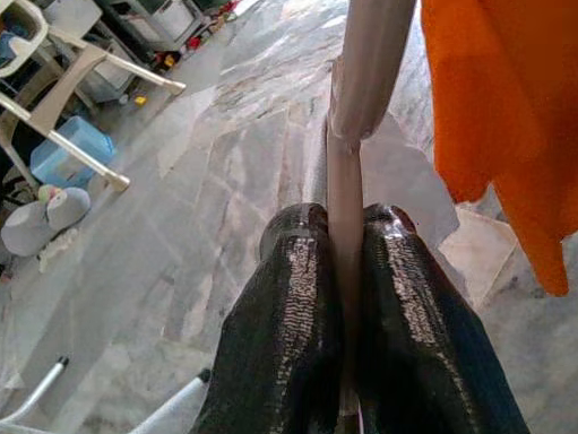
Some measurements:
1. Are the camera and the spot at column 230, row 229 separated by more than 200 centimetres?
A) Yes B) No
B
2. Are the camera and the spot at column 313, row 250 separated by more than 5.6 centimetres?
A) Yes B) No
A
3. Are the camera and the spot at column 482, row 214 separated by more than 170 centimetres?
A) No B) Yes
A
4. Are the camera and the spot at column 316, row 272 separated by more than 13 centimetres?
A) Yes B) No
B
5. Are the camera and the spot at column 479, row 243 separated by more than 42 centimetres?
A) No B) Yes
B
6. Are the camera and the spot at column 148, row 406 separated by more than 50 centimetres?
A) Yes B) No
A
